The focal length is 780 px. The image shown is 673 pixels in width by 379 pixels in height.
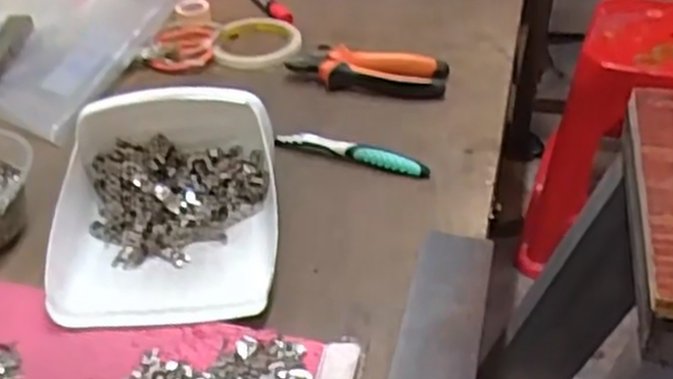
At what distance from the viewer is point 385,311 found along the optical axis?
1.664 feet

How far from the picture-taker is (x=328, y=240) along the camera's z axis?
0.56m

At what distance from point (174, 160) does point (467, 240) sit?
8.90 inches

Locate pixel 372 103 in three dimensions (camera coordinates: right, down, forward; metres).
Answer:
(0.033, -0.079, 0.715)

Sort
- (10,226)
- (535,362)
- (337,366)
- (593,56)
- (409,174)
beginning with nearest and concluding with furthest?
(337,366)
(10,226)
(409,174)
(535,362)
(593,56)

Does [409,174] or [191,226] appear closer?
[191,226]

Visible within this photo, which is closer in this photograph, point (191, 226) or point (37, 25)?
point (191, 226)

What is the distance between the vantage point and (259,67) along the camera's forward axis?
0.76 metres

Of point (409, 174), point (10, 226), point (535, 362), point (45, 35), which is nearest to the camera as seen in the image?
point (10, 226)

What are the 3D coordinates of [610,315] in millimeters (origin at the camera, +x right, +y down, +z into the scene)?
(325, 149, 963)

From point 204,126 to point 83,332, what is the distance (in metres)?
0.19

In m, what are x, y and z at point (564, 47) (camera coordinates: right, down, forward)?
(0.603, -0.378, 2.098)

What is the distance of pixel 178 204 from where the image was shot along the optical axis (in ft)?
1.84

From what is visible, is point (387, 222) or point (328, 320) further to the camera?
point (387, 222)

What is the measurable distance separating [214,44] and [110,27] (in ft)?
0.38

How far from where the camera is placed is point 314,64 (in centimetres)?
74.4

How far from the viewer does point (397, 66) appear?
0.73 meters

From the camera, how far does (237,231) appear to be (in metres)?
0.56

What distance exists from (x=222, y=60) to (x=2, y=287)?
342mm

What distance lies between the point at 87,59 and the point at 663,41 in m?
0.97

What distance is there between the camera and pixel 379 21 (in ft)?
2.78

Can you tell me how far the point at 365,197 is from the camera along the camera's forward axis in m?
0.60

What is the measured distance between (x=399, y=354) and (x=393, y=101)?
0.29 m
